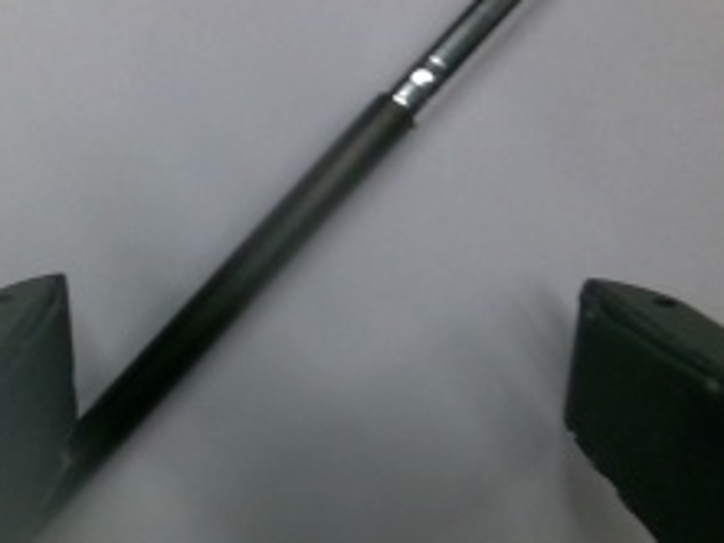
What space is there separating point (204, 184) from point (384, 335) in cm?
3.6

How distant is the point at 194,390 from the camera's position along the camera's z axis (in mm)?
105

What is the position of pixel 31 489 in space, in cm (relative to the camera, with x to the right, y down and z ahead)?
(-3.7, 2.5, 7.6)

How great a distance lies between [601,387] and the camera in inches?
3.30

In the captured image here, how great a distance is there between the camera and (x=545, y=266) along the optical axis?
0.369 ft

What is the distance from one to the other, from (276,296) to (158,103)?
1.43 inches

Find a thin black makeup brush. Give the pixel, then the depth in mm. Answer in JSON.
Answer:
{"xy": [309, 207], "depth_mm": 109}

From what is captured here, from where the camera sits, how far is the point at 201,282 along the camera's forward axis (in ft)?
0.353

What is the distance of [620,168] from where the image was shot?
4.54 inches

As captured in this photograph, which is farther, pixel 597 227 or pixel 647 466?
pixel 597 227

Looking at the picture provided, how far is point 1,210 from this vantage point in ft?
0.349

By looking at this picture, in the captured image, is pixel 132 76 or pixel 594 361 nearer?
pixel 594 361

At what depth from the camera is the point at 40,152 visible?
0.355 ft

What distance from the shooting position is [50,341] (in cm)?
8.2

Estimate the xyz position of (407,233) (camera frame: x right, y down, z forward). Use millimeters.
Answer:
(7, -6, 111)

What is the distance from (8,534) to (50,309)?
27 millimetres

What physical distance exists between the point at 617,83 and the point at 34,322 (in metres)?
0.093
